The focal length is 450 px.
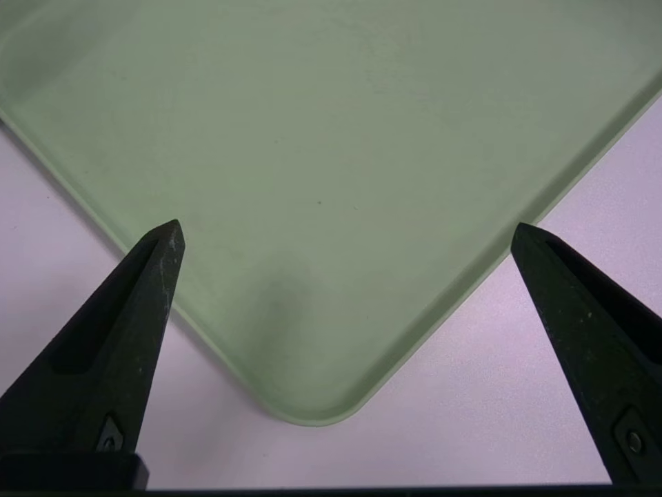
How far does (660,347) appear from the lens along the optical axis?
0.264 ft

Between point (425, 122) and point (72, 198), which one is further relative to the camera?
point (425, 122)

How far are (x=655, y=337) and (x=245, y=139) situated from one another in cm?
19.9

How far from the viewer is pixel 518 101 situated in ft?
0.852

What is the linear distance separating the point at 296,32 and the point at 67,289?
18.3 centimetres

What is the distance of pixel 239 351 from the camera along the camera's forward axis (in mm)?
217

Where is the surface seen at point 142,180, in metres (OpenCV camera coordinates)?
(-0.097, -0.035, 0.223)

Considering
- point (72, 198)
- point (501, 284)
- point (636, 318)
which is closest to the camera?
point (636, 318)

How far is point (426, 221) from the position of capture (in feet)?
0.789

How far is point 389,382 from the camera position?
227 mm

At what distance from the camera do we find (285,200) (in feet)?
0.761

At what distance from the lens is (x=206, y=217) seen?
0.225 meters

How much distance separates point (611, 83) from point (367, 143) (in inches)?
6.14

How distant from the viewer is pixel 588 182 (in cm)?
26.1

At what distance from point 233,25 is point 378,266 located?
6.10 inches

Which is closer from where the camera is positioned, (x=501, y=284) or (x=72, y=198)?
(x=72, y=198)

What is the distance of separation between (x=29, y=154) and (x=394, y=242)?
0.633ft

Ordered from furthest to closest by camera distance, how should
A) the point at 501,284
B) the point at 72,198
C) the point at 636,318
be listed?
the point at 501,284 > the point at 72,198 > the point at 636,318

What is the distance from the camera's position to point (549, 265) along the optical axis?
0.342 feet

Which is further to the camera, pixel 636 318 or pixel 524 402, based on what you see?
pixel 524 402

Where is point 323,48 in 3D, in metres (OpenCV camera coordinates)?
(-0.004, -0.112, 0.249)

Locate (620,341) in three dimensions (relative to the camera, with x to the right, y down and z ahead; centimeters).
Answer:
(5.2, 1.7, 8.1)

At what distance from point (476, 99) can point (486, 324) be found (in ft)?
0.414
